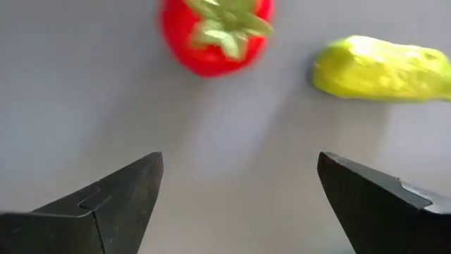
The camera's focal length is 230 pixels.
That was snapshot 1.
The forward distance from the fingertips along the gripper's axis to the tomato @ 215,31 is 3 centimeters.
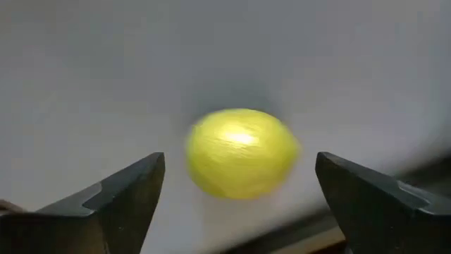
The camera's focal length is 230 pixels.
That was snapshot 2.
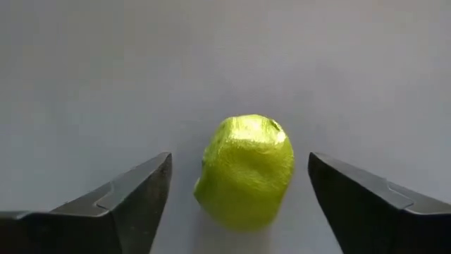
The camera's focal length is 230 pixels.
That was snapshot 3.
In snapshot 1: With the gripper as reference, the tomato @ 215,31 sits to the left.
